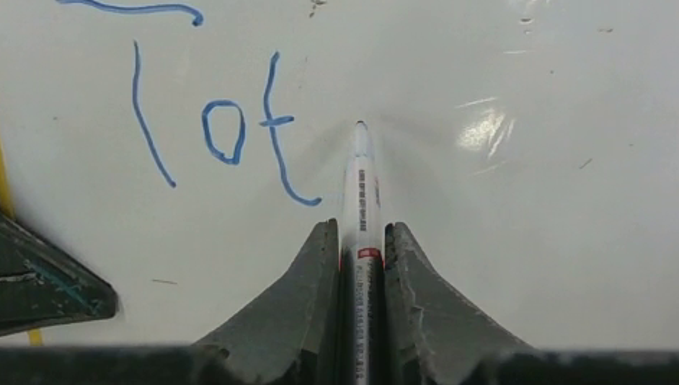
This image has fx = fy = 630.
the surface at column 594, row 231 range from camera = 0.251 meters.
measured depth of the surface at column 359, row 183 = 0.162 meters.
viewer distance to the surface at column 611, row 307 = 0.266 meters.
the surface at column 67, row 16 depth from viewpoint = 0.232 meters.
the surface at column 64, row 268 depth (from camera) = 0.266 meters.
the surface at column 261, row 277 camera depth = 0.275 meters.
